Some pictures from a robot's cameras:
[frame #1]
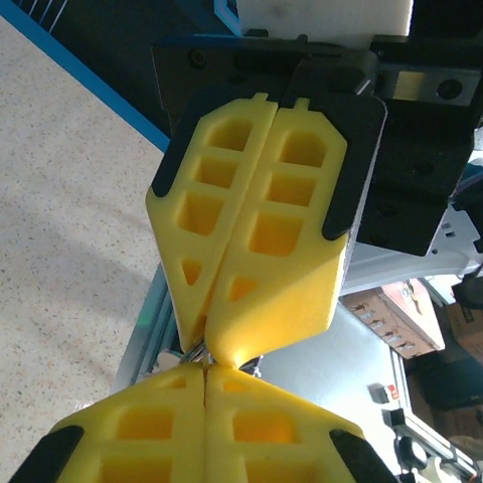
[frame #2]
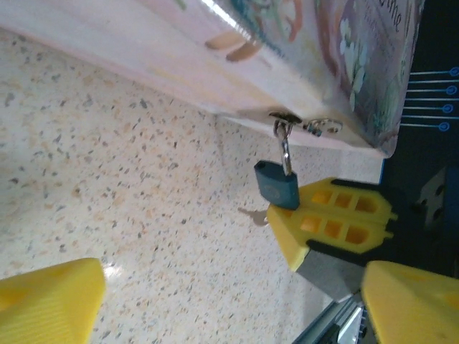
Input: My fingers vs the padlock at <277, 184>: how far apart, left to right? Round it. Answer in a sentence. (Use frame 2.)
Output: The sideways correction needed to align the end effector with the padlock at <277, 184> is 0.02 m to the right.
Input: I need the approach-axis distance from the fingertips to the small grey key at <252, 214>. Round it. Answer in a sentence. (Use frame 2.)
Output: Only counting the approach direction, the small grey key at <252, 214> is forward of the fingertip plane by 0.12 m.
